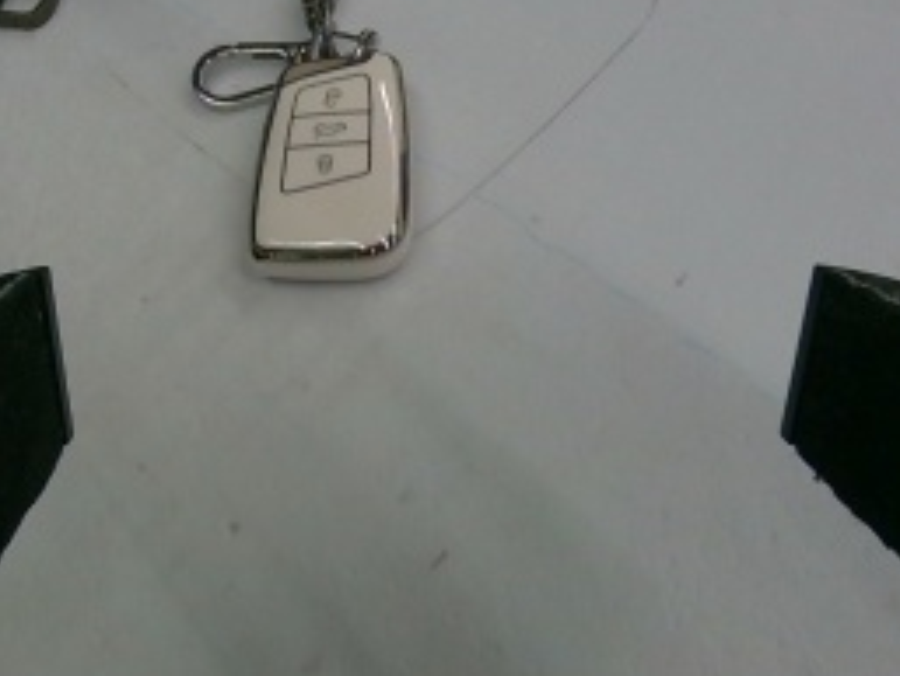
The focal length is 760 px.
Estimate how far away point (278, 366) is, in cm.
18.4
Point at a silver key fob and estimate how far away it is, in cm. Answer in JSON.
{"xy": [330, 225], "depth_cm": 18.5}
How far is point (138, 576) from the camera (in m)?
0.162
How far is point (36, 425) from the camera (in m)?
0.086
